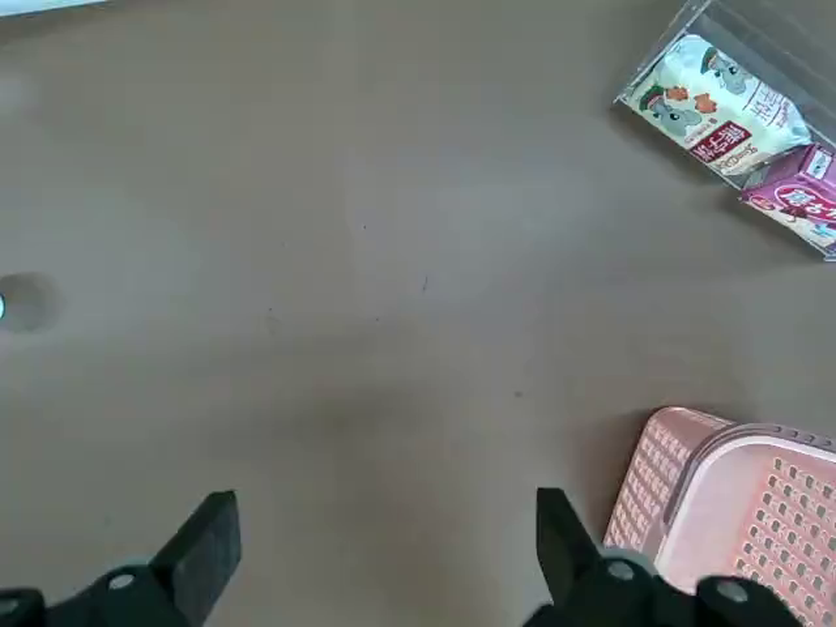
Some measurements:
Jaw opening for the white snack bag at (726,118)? 96 millimetres
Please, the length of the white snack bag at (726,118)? 149 millimetres
